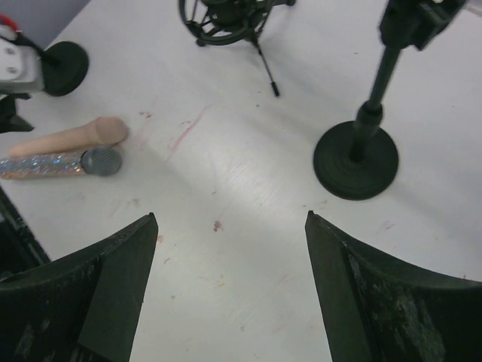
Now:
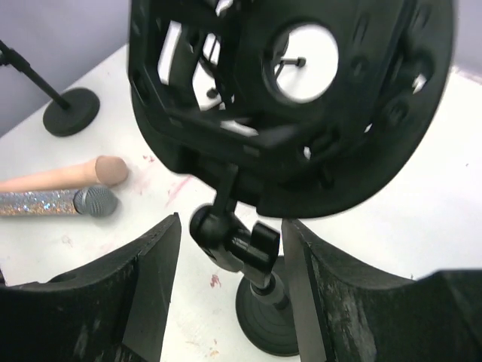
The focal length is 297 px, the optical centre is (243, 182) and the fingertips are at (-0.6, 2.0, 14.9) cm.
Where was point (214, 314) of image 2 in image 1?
[219, 254]
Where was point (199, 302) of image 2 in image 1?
[204, 245]
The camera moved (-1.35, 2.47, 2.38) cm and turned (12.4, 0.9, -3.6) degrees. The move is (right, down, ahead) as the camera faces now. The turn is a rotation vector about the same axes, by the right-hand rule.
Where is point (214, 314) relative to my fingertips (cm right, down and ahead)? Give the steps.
Same point in image 1: (219, 254)
Lens distortion: small
Corrected for the turn = (219, 254) rotated by (-12.4, -0.9, 3.6) degrees = (205, 325)
Shift in y = 325 - 314 = 11 px
Pixels from centre = 325 - 182 = 143 px
Depth = (focal length * move down - pixels from centre * move ahead) / shift = (297 * 2.47 - 143 * 2.38) / 11 = (733.59 - 340.34) / 11 = 393.25 / 11 = 35.8 cm
Right of the camera = (x - centre x) * depth / focal length = (214 - 243) * 35.8 / 297 = -3.5 cm
Down from the camera = (y - centre y) * depth / focal length = (314 - 182) * 35.8 / 297 = 15.9 cm
From the fingertips = (right, down, depth) - fingertips = (-3.5, 15.9, 35.8) - (-0.6, 2.0, 14.9) = (-2.9, 13.9, 20.9) cm
Between the fingers? no
